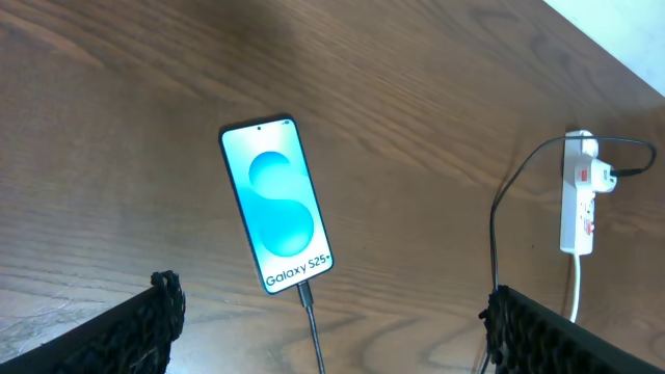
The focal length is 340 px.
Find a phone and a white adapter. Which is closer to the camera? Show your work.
Phone: pixel (260, 141), depth: about 31.1 cm
White adapter: pixel (589, 180), depth: about 51.1 cm
Comparison: 31.1 < 51.1
Closer to the camera: phone
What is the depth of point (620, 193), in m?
0.660
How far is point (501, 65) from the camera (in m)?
0.502
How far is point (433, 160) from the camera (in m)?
0.425
